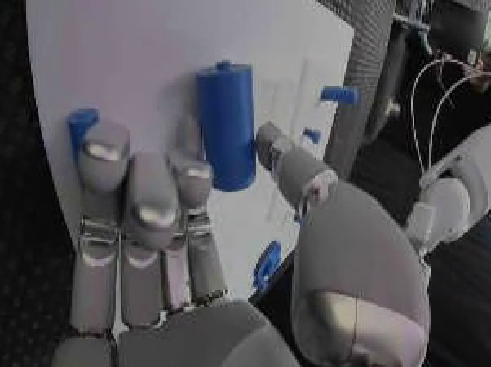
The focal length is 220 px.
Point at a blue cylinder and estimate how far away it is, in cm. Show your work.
Location: (229, 123)
Edge pixels: (200, 127), (254, 126)
Size in pixels = sqrt((254 - 200)**2 + (127 - 126)**2) = 54 px
Actual size ~ 3.2 cm
Distance from the camera = focal length * actual size / size in pixels = 220 * 3.2 / 54 = 13.0 cm
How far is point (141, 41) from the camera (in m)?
0.099
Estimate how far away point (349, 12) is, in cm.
26.4
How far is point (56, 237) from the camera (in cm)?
10.1
